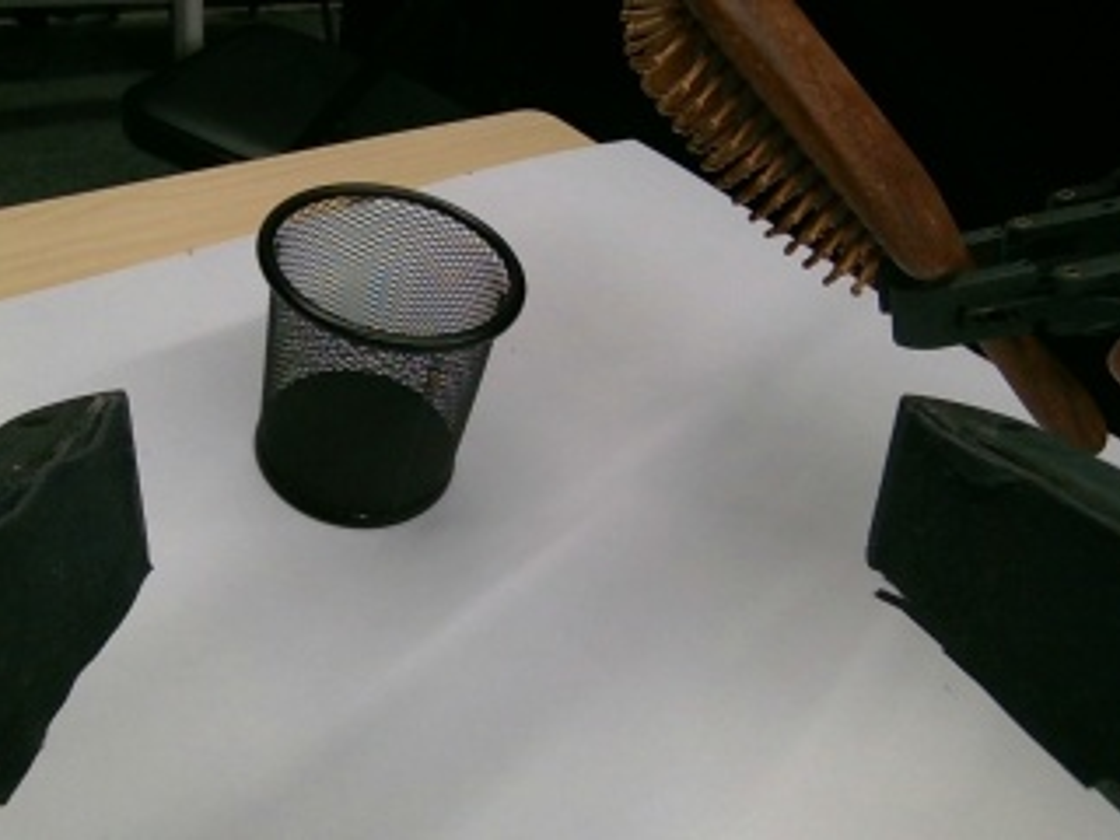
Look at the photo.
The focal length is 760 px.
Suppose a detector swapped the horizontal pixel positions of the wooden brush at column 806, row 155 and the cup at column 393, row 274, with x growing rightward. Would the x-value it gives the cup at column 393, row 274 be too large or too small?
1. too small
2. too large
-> 2.
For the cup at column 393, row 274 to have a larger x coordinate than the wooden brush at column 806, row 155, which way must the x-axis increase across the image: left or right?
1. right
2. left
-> 2.
